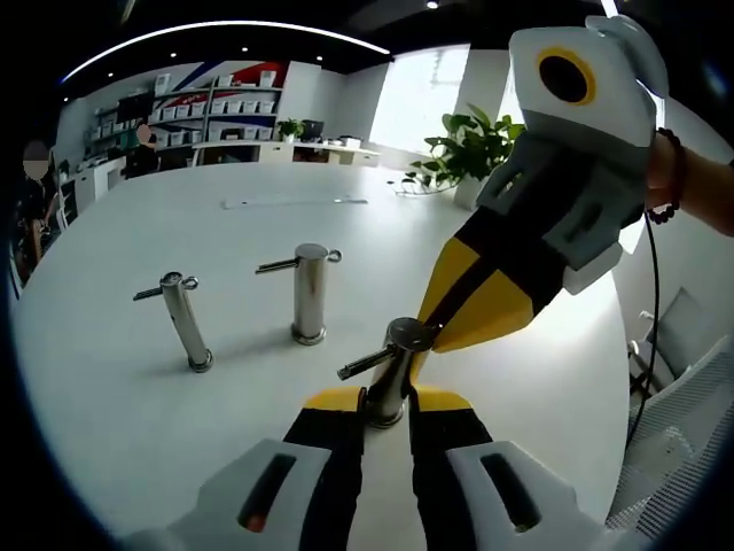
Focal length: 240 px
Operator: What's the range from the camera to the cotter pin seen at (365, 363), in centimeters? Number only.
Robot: 8.2
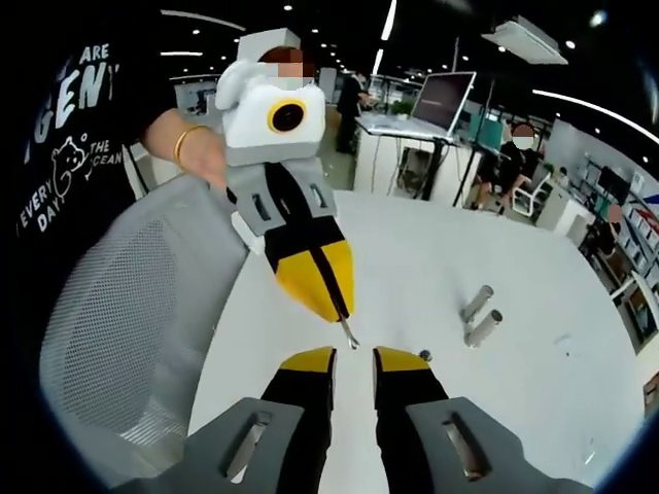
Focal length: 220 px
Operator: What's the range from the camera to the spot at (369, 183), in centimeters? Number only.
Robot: 203.3
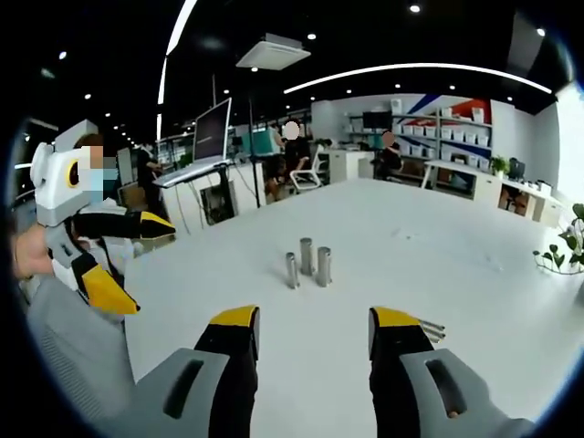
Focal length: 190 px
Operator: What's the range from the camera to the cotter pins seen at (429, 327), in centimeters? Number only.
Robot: 19.1
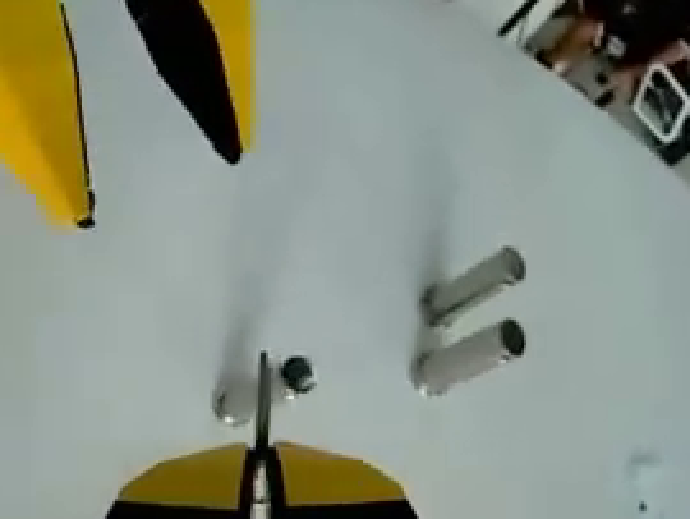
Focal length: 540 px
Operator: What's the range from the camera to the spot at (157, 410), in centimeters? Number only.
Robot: 20.9
